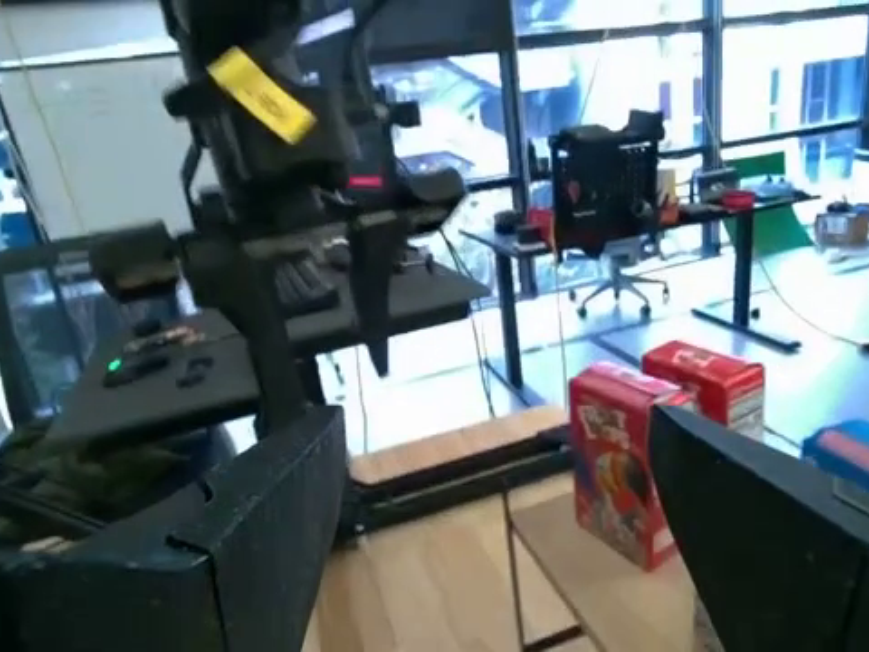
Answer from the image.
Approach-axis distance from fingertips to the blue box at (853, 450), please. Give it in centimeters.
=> About 15.1 cm, forward only.
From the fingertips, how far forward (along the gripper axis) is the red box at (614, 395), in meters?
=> 0.245 m.
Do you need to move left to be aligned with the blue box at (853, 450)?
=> No.
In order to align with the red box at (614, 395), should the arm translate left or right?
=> I'd say right.
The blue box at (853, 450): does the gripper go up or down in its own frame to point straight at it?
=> The gripper should go down.
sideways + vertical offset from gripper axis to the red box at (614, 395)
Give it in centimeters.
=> The gripper should go 9.6 cm right and 12.0 cm down.
